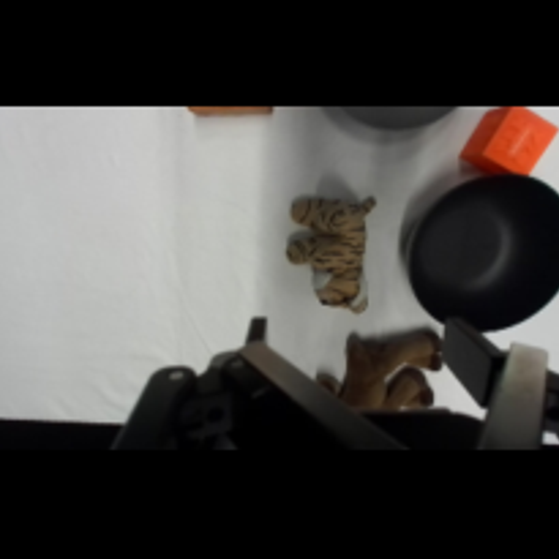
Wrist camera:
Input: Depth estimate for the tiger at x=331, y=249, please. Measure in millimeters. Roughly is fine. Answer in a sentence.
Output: The depth at the tiger at x=331, y=249 is 379 mm.
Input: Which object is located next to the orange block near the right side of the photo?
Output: A black bowl is located next to the orange block.
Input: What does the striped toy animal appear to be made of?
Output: The striped toy animal appears to be made of soft plush fabric.
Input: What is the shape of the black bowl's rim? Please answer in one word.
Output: Round
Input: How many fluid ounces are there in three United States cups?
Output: There are 24 fluid ounces in three United States cups.
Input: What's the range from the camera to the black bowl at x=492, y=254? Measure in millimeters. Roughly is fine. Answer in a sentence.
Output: The black bowl at x=492, y=254 has a depth from the camera of 417 mm.
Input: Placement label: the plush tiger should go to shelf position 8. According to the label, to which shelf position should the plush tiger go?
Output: The plush tiger should go to shelf position 8.
